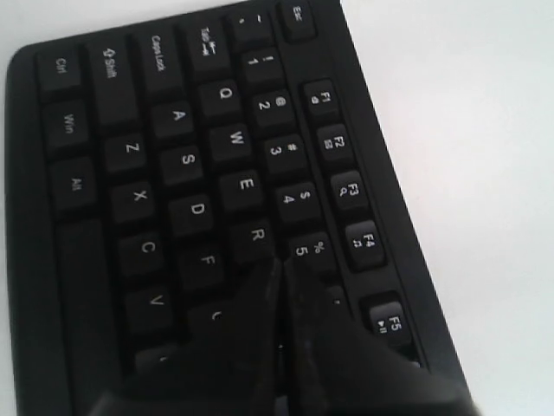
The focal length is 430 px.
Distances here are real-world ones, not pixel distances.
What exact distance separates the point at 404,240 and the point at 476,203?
44 mm

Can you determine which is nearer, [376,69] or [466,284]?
[466,284]

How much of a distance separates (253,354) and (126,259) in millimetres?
91

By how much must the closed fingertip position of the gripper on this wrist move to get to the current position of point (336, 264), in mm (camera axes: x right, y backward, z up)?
(19, -27, 8)

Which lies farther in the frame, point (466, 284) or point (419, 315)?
point (466, 284)

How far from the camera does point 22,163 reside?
0.518 feet

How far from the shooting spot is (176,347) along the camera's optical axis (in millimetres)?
138

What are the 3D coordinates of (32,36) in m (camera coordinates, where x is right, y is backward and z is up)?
(-0.106, -0.187, 0.067)

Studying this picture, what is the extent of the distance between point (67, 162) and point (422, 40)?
0.511ft

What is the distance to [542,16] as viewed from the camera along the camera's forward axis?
197 millimetres

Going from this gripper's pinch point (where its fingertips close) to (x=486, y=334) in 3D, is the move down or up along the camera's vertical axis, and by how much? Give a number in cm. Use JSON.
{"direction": "down", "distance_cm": 2.0}

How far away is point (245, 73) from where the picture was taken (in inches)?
6.45

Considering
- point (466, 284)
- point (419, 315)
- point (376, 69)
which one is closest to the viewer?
point (419, 315)

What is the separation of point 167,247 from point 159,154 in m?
0.03

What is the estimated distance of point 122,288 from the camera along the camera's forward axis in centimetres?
14.3

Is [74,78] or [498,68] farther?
[498,68]

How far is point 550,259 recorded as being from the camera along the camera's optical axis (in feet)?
0.56

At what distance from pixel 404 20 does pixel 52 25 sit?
0.16 m

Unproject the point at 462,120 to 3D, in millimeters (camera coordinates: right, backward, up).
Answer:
(79, -182, 30)

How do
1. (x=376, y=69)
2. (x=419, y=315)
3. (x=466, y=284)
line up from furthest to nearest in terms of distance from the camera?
1. (x=376, y=69)
2. (x=466, y=284)
3. (x=419, y=315)

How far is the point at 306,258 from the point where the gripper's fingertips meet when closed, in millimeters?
29

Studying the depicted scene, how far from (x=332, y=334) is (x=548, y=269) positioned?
134mm

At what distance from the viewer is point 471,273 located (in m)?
0.17

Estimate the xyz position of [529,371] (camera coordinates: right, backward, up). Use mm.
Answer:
(93, -158, -66)

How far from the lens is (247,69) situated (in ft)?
0.54

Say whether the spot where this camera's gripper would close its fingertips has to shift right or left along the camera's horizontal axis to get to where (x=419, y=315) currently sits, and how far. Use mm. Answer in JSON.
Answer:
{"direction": "right", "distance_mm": 46}

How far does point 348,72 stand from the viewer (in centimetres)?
16.8
